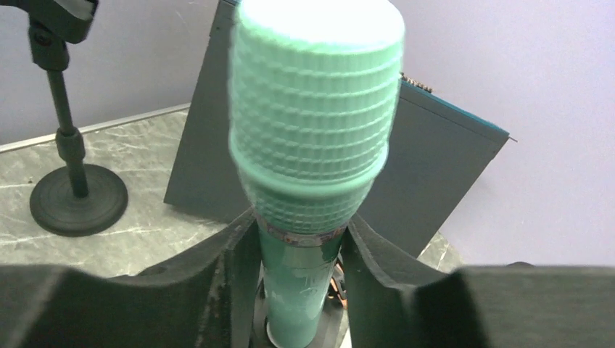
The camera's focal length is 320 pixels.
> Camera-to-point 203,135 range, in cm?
41.1cm
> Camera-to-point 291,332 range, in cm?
16.4cm
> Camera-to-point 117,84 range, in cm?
51.2cm
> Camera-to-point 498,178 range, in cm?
61.0cm
